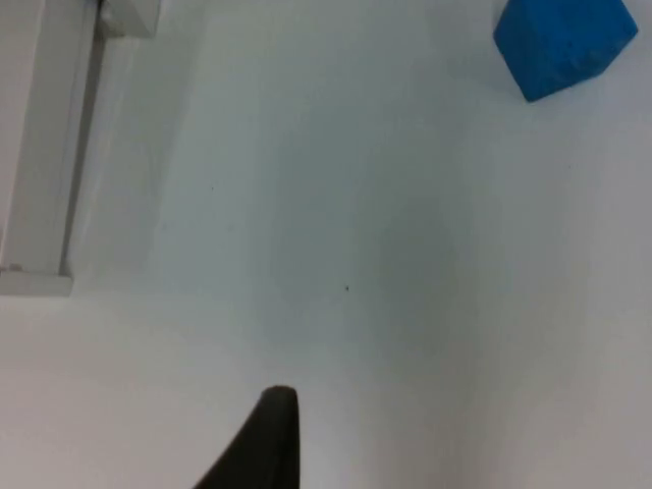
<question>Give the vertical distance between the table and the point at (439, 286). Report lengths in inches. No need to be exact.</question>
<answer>0 inches</answer>
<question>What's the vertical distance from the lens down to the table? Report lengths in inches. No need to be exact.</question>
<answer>14 inches</answer>
